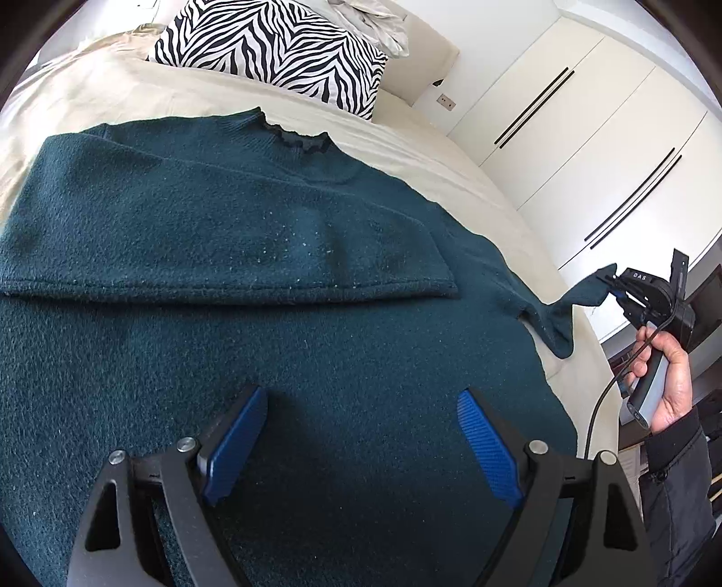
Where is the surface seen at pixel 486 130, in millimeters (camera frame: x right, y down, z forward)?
(975, -1405, 1639)

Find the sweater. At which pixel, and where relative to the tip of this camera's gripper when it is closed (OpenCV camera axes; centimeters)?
(271, 343), offset (-4.2, -2.0, -0.5)

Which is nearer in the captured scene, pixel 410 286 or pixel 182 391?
pixel 182 391

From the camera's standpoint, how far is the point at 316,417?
115 millimetres

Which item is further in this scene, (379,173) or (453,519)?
(379,173)

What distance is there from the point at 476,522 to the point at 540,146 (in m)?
2.071

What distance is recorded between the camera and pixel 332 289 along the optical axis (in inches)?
6.26

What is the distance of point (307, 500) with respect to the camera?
0.093 metres

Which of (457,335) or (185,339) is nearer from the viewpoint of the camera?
(185,339)

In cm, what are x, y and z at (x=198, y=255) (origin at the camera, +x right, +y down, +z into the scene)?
(-8.5, -2.9, 12.5)

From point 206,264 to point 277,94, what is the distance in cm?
43.3

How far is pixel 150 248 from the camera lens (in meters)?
0.110

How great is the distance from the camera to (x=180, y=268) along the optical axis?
11.6cm

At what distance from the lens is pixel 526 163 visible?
1.432 meters

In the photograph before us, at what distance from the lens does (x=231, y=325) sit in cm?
11.9

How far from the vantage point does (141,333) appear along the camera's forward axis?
0.091 m

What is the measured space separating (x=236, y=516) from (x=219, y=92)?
1.548 feet

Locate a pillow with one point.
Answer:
(280, 50)

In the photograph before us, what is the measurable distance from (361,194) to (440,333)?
158mm

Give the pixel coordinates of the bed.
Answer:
(451, 167)
